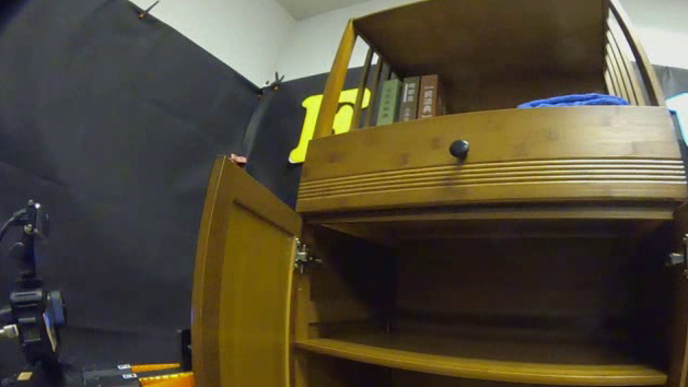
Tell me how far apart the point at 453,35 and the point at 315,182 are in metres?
0.525

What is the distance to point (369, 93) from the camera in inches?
33.99

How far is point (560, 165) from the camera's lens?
35.6cm

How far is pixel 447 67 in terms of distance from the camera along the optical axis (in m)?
0.846

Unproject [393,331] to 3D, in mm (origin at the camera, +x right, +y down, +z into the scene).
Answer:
(96, 333, 687)

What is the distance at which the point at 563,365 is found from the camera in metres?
0.325

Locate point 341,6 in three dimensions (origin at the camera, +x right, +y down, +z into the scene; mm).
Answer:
(-107, -1352, 1941)

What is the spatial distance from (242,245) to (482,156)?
321 millimetres

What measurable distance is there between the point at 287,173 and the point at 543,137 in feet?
2.892

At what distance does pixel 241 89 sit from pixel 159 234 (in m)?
0.671

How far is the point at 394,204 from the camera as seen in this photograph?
0.463m

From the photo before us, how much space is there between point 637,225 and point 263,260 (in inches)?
19.38

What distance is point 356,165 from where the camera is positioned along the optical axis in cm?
52.6

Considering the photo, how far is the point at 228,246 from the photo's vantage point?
0.377m

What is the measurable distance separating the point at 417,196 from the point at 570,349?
39.0cm

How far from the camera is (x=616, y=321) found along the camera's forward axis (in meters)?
0.489

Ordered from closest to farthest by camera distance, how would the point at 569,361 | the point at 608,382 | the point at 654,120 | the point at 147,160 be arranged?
the point at 608,382, the point at 654,120, the point at 569,361, the point at 147,160

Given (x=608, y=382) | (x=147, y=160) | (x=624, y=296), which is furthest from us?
(x=147, y=160)

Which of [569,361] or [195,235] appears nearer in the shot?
[569,361]

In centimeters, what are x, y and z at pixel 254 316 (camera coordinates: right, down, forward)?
(-12.1, 16.8, 41.0)

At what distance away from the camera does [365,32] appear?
0.784 meters

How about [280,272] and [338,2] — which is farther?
[338,2]
